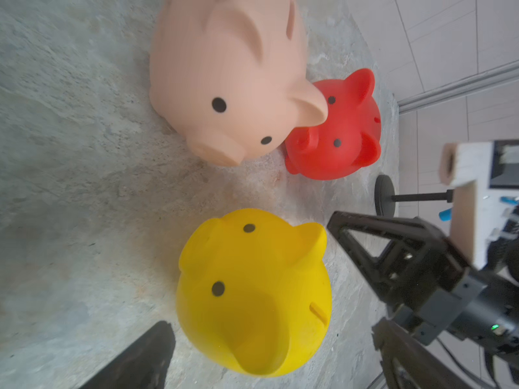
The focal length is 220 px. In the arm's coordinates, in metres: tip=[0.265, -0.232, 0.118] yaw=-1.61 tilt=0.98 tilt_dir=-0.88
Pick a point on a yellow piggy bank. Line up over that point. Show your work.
Yellow piggy bank: at (254, 303)
Where the gripper would land: (260, 321)
Error right in the picture ~ 0.001 m
Error up in the picture ~ 0.007 m
Picture right, in the arm's axes = (cos(yaw), sin(yaw)) = (cos(-1.61), sin(-1.61)) = (-0.039, -0.999)
Picture up, in the arm's axes = (-sin(yaw), cos(yaw)) = (0.999, -0.039)
Move = error right * picture right + error up * picture up = 0.001 * (-0.039, -0.999) + 0.007 * (0.999, -0.039) = (0.007, -0.001) m
New position = tip + move = (0.265, -0.232) + (0.007, -0.001) = (0.272, -0.233) m
Length of the move = sqrt(0.007**2 + (-0.001)**2) = 0.007 m
Already lined up (within 0.02 m)? 0.007 < 0.02, so yes
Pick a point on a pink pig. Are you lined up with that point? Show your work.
Pink pig: at (232, 92)
Where the gripper would land: (260, 321)
Error right in the picture ~ -0.009 m
Error up in the picture ~ 0.109 m
Picture right, in the arm's axes = (cos(yaw), sin(yaw)) = (cos(-1.61), sin(-1.61)) = (-0.039, -0.999)
Picture up, in the arm's axes = (-sin(yaw), cos(yaw)) = (0.999, -0.039)
Move = error right * picture right + error up * picture up = -0.009 * (-0.039, -0.999) + 0.109 * (0.999, -0.039) = (0.109, 0.005) m
New position = tip + move = (0.265, -0.232) + (0.109, 0.005) = (0.374, -0.227) m
Length of the move = sqrt(0.109**2 + 0.005**2) = 0.109 m
Lined up (within 0.02 m)? 0.109 >= 0.02, so no
